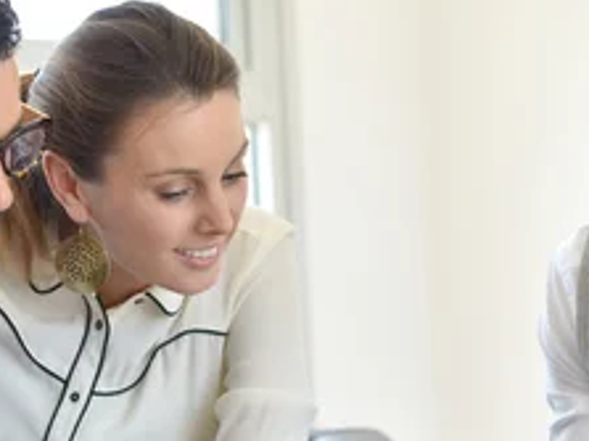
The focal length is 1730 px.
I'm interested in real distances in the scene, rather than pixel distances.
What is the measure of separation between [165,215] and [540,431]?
84.5 inches

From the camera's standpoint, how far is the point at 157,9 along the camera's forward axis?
200 centimetres

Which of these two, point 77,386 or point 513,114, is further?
point 513,114

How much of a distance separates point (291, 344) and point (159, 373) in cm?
16

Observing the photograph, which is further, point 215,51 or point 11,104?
point 215,51

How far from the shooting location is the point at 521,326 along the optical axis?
391 cm

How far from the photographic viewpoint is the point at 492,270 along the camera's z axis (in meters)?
3.96

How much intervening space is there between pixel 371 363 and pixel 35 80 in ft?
6.67

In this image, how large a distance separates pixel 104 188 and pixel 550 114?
2.05 meters

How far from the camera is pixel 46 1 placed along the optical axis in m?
3.53

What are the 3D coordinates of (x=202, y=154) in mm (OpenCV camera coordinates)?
(-103, -73, 1924)

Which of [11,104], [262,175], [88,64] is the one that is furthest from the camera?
[262,175]

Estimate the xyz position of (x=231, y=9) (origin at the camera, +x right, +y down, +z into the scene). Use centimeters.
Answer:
(-14, -45, 376)

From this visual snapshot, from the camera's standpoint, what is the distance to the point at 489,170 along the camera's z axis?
3.95m

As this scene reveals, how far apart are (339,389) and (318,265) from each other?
283 millimetres

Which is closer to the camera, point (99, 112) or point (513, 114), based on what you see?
point (99, 112)

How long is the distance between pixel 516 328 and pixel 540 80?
56 centimetres

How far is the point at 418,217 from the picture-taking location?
4068mm

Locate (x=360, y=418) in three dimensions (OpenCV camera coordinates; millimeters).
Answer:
(150, 449, 3901)

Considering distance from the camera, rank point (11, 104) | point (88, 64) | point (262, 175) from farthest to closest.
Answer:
point (262, 175)
point (88, 64)
point (11, 104)

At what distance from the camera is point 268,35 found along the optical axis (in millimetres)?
3769

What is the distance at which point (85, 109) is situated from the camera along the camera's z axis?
1.94 metres

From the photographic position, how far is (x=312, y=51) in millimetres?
3813
